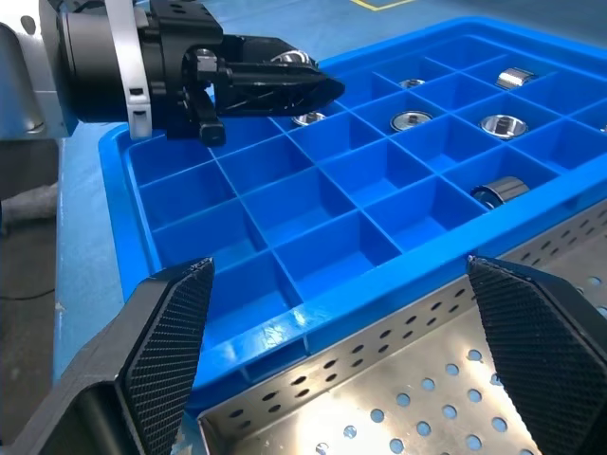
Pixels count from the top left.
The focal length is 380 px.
1. Would point (253, 43) be farther from the viewpoint than point (95, 27)? Write 1 for yes and 0 for no.
1
2. depth check: point (135, 372) beyond point (437, 173)? Write 1 for yes and 0 for no.
0
3. Point (169, 202) vs point (88, 381): is the first one farther from the camera? Write 1 for yes and 0 for no.
1
4. Determine whether point (506, 310) is located at a distance greater than 10 cm from the camera. Write 1 for yes and 0 for no.
0
